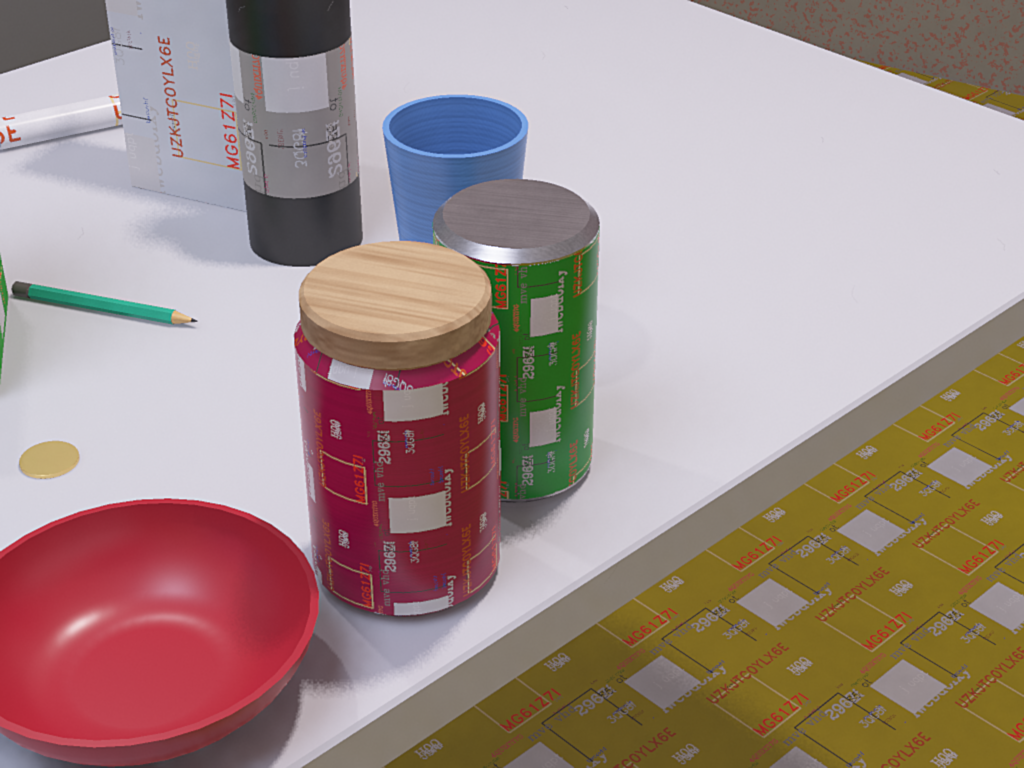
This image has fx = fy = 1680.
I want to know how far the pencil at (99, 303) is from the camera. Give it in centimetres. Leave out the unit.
82.8

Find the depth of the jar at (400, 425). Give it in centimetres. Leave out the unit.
59.0

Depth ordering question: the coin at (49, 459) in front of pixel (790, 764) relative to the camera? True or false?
True

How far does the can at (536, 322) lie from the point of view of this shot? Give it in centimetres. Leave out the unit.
65.2

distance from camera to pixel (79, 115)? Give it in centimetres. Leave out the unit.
98.8

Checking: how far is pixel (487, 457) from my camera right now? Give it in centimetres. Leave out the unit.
62.2

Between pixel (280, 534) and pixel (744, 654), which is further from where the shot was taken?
pixel (744, 654)

